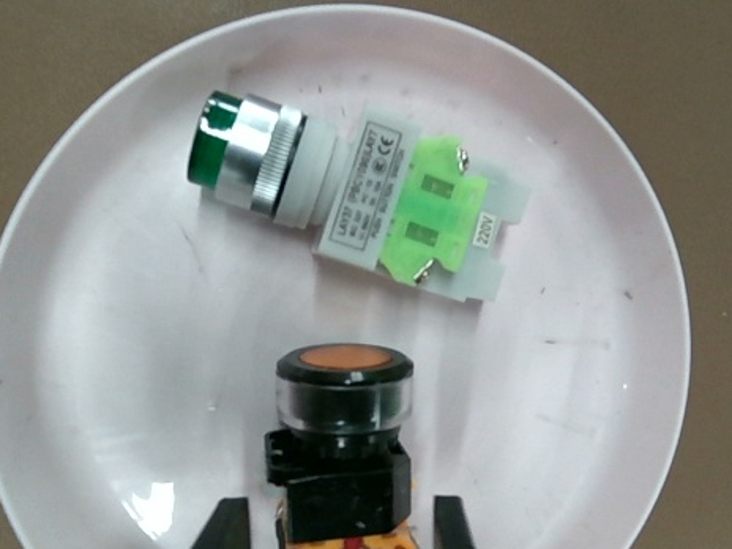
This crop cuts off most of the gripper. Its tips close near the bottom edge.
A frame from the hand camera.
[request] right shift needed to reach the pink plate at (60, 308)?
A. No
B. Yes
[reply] A.
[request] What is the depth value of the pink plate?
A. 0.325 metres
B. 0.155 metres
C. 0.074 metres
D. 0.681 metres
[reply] B.
